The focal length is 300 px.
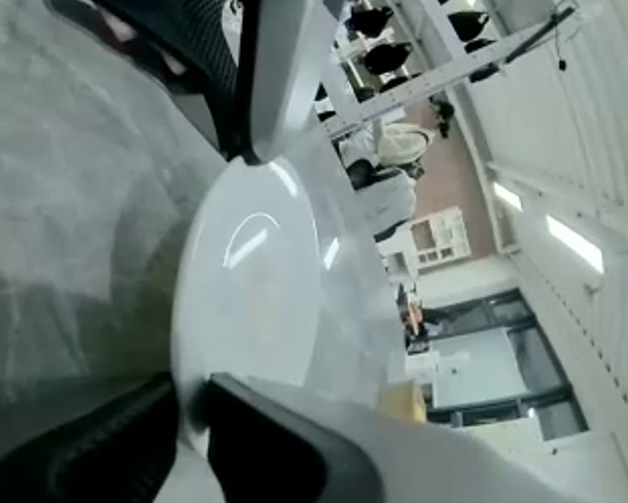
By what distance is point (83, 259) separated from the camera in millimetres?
82

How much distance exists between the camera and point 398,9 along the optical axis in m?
1.22

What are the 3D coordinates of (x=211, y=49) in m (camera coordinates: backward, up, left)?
(-0.093, 0.074, 0.032)

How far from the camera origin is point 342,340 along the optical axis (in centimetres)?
31.6

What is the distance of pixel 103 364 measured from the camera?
3.12 inches

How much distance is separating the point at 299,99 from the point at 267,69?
0.056 feet

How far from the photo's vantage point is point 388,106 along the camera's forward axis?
3.265 feet

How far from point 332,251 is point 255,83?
0.940ft

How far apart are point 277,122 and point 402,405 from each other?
376mm

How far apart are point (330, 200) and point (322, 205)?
0.04 metres

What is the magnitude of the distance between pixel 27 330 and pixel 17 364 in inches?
0.41

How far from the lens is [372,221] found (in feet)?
5.46

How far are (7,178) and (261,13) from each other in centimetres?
9.8

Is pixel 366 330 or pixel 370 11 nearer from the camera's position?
pixel 366 330

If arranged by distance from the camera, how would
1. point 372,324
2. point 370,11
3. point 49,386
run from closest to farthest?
point 49,386
point 372,324
point 370,11

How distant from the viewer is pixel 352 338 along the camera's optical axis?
350 millimetres

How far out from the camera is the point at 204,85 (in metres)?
0.10

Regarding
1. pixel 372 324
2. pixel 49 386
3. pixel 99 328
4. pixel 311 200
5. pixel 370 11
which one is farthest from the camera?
pixel 370 11

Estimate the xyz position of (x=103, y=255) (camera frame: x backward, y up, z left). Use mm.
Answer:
(-90, -3, 73)

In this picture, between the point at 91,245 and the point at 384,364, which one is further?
the point at 384,364

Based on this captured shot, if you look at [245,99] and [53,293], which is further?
[245,99]

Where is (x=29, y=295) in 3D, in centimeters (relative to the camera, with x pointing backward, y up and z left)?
(-6.1, -1.5, 7.9)

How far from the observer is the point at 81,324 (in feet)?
0.25
